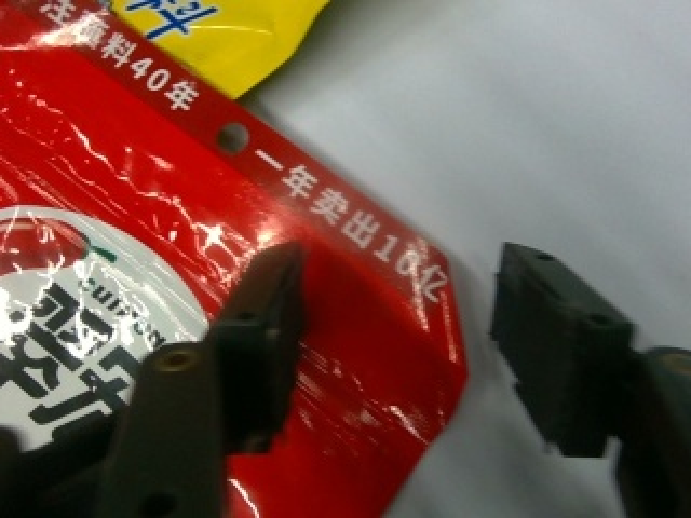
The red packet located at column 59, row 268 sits 114 mm from the camera.
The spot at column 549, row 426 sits 72 mm from the camera.
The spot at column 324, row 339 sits 108 mm from the camera.
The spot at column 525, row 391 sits 80 mm from the camera.
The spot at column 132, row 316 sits 111 mm from the camera.
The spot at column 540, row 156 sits 119 mm from the camera.
